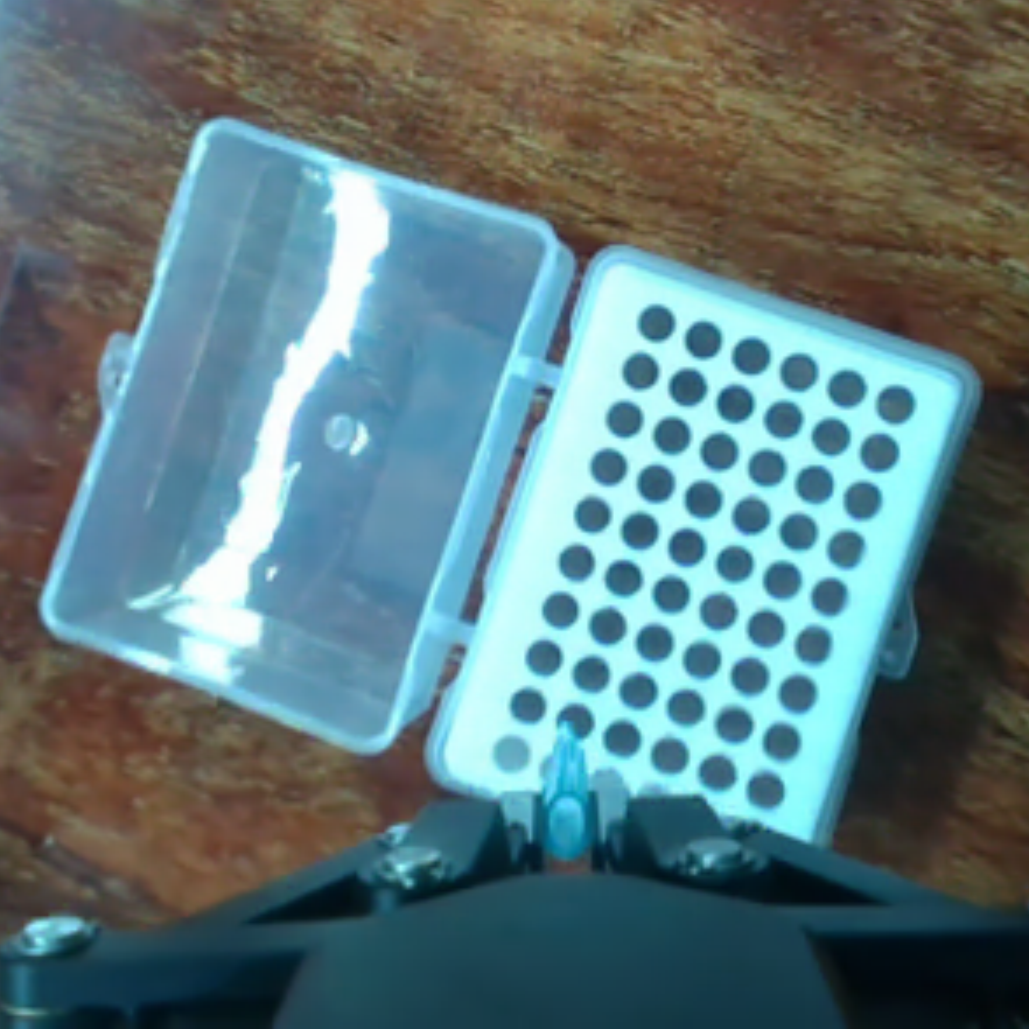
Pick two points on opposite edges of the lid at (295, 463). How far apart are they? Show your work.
Real span ≈ 12.9 cm
Opposite edges: (221, 694), (389, 175)
Span in pixels = √((389 - 221)² + (694 - 175)²) = 546 px
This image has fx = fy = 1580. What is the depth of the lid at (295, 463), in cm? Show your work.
Distance from the camera = focal length · real span / span in pixels = 1580 · 12.9 / 546 = 37.3 cm
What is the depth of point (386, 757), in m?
0.389
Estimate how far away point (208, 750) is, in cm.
39.1
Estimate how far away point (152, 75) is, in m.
0.391
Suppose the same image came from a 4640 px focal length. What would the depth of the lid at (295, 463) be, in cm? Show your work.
Distance from the camera = focal length · real span / span in pixels = 4640 · 12.9 / 546 = 109.6 cm
